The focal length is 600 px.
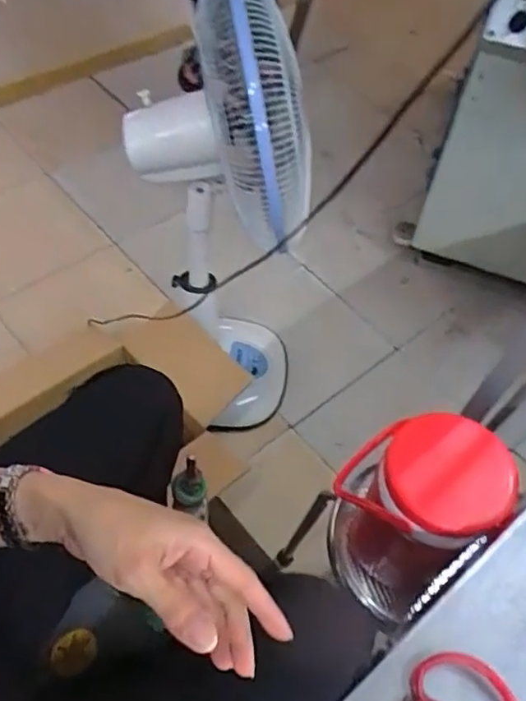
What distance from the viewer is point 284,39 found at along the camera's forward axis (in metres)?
0.86

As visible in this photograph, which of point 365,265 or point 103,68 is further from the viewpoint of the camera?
point 103,68

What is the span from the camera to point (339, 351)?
168.7 cm

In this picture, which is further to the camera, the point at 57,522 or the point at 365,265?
the point at 365,265

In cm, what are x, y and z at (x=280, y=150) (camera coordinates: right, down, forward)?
(2.6, -29.0, 89.0)

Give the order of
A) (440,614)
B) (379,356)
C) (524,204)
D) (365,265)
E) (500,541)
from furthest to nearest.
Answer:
(365,265) → (379,356) → (524,204) → (500,541) → (440,614)

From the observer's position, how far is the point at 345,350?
1689mm

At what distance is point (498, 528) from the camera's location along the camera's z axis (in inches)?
23.64

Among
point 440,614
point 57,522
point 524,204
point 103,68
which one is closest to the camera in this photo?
point 57,522

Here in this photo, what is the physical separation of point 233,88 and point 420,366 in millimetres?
1050

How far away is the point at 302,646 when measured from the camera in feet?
1.74

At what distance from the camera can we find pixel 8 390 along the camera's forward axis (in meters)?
1.51

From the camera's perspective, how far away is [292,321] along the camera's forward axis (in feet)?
5.64

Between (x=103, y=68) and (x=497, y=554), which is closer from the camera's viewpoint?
(x=497, y=554)

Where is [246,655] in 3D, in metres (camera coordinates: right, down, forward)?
(-0.011, 0.195, 0.372)

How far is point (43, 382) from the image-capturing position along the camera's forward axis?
4.988 feet

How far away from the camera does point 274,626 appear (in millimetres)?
360

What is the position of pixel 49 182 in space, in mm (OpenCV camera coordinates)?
(-697, -546, 2003)

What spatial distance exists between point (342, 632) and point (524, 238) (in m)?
1.38

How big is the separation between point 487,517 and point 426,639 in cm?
15.9

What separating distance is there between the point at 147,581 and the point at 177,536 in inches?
1.34

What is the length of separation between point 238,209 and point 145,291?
0.74 meters

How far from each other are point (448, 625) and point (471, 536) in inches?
4.81
